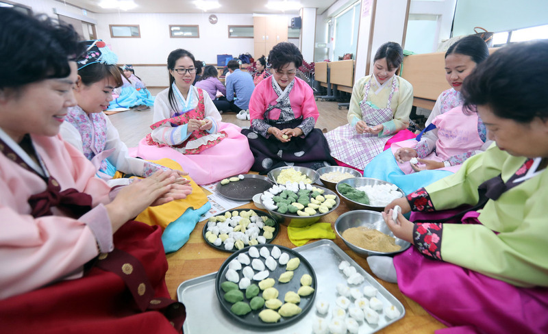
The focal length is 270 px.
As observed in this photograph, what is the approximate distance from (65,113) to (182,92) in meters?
1.57

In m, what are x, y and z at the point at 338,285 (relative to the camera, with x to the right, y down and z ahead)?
(0.25, 0.46, 1.05)

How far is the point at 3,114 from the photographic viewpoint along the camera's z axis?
2.22 feet

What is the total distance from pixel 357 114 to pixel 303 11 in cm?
890

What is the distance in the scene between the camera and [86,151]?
1.42 metres

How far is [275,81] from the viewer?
7.64 feet

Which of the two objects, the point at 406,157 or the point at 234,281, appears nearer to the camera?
the point at 234,281

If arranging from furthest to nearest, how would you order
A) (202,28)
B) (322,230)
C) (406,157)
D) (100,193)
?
(202,28)
(406,157)
(322,230)
(100,193)

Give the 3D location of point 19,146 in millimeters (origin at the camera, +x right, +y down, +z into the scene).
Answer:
(-680, -54, 731)

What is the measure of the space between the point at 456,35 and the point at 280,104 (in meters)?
5.07

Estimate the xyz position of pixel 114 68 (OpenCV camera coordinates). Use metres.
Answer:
(-0.79, -0.49, 1.36)

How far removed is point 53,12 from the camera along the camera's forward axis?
8258mm

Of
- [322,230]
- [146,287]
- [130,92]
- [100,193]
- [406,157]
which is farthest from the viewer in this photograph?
[130,92]

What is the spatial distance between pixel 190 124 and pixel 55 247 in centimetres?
150

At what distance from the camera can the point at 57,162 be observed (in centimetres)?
87

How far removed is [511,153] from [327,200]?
820 mm

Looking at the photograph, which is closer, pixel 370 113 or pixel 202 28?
pixel 370 113

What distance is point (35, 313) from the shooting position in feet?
2.01

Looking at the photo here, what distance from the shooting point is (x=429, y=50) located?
6.25 meters

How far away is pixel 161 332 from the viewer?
74cm

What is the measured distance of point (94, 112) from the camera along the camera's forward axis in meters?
1.41

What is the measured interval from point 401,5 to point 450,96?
9.87 feet
